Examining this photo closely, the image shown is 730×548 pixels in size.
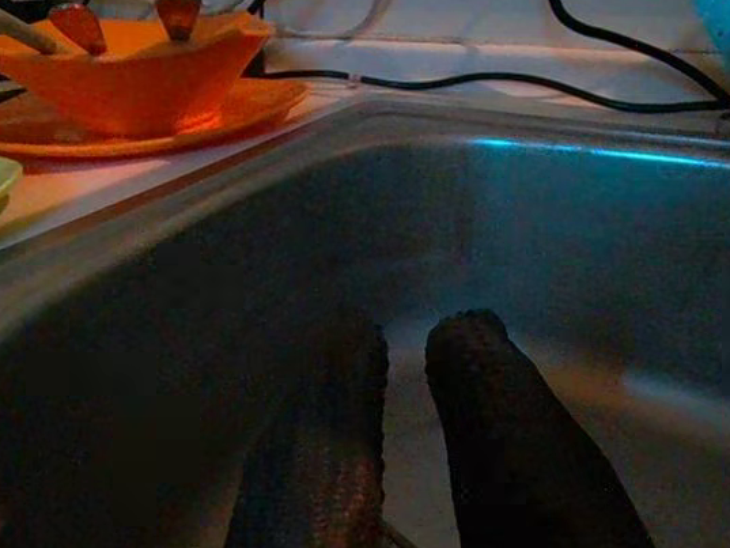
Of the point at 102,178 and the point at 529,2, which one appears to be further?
the point at 529,2

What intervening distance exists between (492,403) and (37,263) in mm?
204

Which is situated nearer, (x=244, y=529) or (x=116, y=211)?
(x=244, y=529)

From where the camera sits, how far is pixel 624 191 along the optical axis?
0.326 m

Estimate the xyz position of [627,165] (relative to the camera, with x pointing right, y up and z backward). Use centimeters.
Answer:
(15.6, 6.4, -32.1)

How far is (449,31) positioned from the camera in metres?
0.439

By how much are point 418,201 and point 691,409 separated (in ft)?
0.738

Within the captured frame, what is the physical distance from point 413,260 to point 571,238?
0.105m

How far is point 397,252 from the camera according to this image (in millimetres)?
376

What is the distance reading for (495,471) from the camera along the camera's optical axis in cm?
6.4

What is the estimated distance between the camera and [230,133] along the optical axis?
352mm

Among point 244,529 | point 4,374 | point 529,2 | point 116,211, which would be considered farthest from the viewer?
point 529,2

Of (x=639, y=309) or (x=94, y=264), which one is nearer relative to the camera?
(x=94, y=264)

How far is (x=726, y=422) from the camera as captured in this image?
341mm

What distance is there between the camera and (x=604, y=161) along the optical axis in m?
0.326

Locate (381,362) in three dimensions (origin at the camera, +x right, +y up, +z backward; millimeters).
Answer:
(3, -15, -92)

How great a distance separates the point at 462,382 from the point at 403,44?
43.1 cm

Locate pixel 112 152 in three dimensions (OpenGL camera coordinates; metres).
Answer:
(-0.147, 0.070, -0.320)

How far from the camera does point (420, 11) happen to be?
44.4cm

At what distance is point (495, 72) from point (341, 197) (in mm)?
176

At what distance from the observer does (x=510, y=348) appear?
86mm

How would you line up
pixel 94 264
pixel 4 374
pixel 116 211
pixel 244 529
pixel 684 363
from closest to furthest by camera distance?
pixel 244 529
pixel 4 374
pixel 94 264
pixel 116 211
pixel 684 363

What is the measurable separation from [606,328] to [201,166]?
0.279 meters
